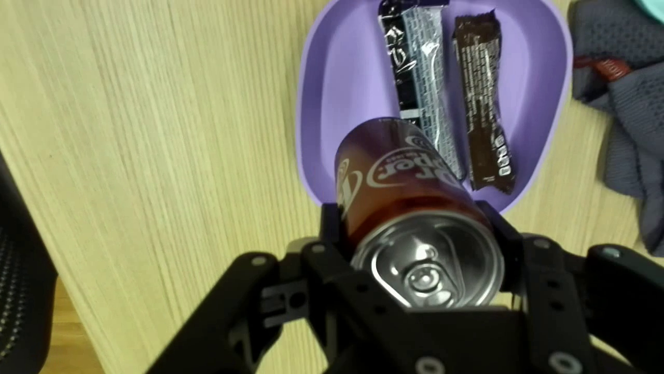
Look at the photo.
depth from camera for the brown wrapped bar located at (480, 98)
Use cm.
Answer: Approx. 25.9 centimeters
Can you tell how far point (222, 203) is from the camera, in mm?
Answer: Approx. 330 millimeters
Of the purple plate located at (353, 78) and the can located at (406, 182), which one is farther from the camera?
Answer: The purple plate
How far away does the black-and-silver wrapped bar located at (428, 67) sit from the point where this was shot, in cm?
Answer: Approx. 25.4 centimeters
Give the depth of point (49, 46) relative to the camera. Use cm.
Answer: Approx. 27.1 centimeters
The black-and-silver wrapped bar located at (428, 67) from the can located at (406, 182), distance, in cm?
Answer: Approx. 14.1 centimeters
